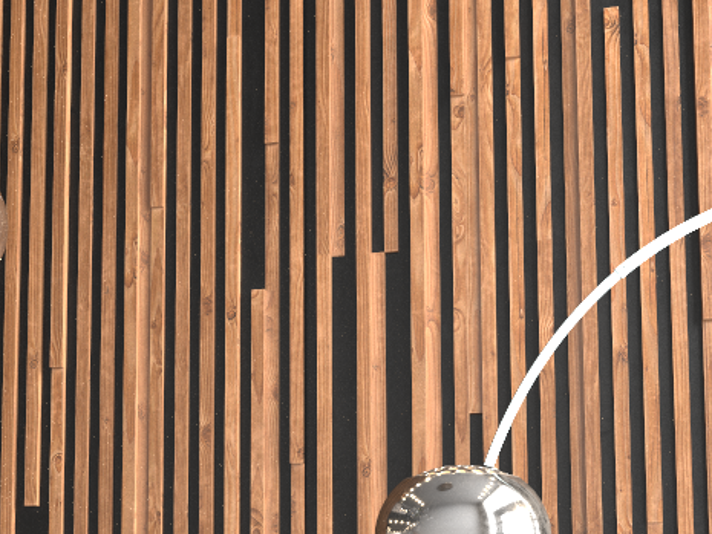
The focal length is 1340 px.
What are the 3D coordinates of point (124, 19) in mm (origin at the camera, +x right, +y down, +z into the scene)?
(-783, -822, 4676)

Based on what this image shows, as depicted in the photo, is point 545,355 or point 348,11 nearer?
point 545,355

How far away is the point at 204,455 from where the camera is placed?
419 centimetres

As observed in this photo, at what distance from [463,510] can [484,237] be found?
2007mm

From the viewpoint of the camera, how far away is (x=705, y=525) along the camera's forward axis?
12.9 feet

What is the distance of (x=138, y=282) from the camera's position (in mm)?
4396

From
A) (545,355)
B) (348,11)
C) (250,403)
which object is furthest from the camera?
(348,11)

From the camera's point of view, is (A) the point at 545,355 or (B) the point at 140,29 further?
(B) the point at 140,29

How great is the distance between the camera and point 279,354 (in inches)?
168

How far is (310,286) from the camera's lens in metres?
4.32

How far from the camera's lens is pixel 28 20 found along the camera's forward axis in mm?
4737

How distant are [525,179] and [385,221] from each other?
0.44 meters

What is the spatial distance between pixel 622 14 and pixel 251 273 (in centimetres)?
137

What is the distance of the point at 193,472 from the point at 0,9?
176 cm

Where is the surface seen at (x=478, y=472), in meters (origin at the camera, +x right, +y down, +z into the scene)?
(0.22, 0.37, 2.41)

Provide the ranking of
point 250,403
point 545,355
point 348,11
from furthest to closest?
point 348,11 → point 250,403 → point 545,355

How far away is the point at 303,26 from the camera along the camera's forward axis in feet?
14.9

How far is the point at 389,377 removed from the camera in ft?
13.8

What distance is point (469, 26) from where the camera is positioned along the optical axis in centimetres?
445

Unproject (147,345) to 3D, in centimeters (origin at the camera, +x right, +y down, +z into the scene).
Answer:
(-67, 25, 434)

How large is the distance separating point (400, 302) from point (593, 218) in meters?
0.62

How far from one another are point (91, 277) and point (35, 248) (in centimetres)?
22
